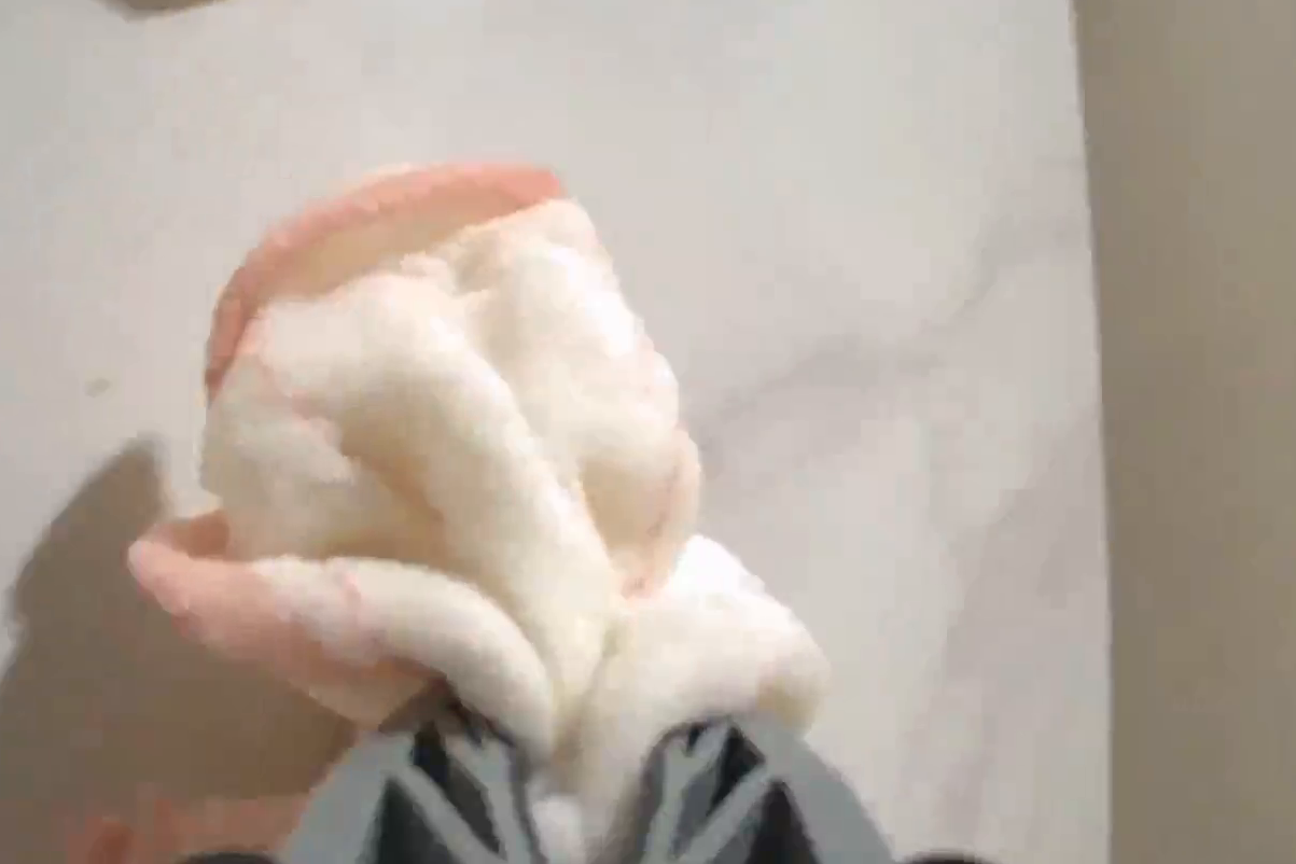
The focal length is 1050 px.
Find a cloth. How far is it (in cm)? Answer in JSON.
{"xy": [451, 473], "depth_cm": 9.8}
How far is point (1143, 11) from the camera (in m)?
0.865
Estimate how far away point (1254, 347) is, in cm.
77.1
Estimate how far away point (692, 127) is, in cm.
26.3
